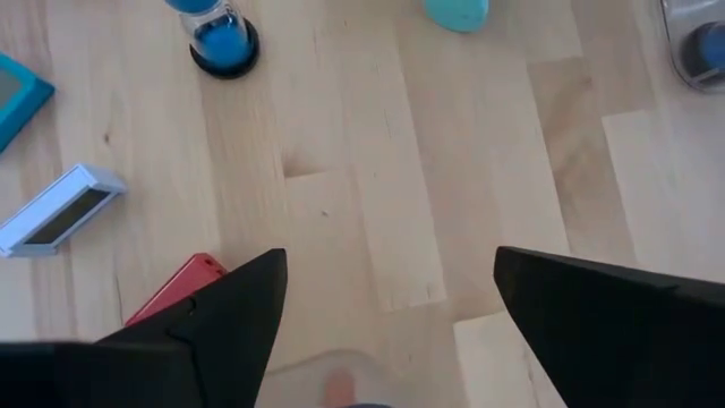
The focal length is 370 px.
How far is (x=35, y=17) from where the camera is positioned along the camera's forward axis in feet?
0.814

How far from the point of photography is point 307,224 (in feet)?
0.808

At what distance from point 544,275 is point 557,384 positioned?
0.024 m

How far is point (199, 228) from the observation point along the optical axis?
241mm

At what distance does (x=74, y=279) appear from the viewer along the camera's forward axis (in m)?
0.232

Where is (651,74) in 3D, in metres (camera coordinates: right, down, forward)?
(0.222, -0.098, 0.278)

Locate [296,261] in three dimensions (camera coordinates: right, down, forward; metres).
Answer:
(-0.042, 0.038, 0.243)

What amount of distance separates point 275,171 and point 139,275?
0.358 feet

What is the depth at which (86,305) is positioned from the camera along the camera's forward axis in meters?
0.231

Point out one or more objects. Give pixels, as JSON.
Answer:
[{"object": "red block", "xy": [181, 288]}]

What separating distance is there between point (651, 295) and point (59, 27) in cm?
34.3

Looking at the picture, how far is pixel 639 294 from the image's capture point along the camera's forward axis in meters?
0.065

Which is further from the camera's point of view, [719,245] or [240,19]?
[719,245]

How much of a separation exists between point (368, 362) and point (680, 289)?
203 mm

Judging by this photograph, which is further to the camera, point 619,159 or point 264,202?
point 619,159

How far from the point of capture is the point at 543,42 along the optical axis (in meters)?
0.274

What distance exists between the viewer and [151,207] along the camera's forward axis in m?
0.240

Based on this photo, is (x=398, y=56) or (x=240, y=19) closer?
(x=240, y=19)
